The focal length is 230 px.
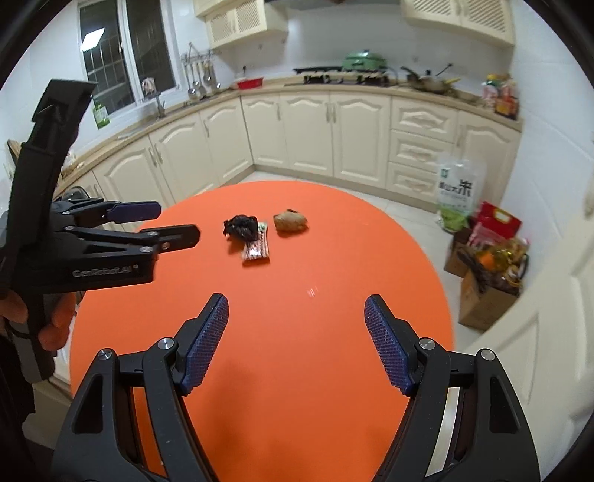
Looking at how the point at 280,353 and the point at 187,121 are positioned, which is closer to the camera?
the point at 280,353

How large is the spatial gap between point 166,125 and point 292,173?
3.685 feet

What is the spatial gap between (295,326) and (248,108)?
1.94 m

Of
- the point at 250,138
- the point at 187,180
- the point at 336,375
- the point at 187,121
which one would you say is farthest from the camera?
the point at 250,138

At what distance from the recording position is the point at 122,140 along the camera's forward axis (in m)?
1.03

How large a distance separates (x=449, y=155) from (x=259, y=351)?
4.818 ft

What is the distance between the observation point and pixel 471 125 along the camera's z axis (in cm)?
89.8

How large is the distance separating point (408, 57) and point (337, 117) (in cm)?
86.3

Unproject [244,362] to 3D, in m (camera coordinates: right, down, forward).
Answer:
(-0.050, 0.123, 0.200)

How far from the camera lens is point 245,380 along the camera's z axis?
0.607ft

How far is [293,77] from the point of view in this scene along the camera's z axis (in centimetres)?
177.1

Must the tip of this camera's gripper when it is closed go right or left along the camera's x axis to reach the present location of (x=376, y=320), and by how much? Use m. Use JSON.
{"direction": "right", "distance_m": 0.037}

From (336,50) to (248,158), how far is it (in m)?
1.31

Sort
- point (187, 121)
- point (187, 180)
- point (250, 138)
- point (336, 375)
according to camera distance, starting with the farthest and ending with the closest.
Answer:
point (250, 138), point (187, 180), point (187, 121), point (336, 375)

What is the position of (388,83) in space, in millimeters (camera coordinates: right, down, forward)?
(650, -1070, 1224)

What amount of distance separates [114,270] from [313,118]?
5.457ft

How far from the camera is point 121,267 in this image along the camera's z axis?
113 mm

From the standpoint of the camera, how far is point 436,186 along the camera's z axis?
128.8cm

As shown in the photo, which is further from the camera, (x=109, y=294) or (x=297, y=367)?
(x=109, y=294)

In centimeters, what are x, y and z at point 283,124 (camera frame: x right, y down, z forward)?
(-8.3, -90.0, 164.6)

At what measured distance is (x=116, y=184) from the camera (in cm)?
107.7

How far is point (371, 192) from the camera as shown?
164.2 cm

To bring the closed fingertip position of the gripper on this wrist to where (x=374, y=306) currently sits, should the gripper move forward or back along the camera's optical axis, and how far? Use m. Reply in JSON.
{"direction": "back", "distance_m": 0.027}

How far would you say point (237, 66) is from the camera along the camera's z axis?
2021mm

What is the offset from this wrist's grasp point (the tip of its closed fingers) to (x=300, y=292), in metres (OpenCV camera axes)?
(0.005, 0.026, 0.128)

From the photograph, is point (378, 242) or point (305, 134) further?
point (305, 134)

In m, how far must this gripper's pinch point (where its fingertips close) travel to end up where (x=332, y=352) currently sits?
0.11
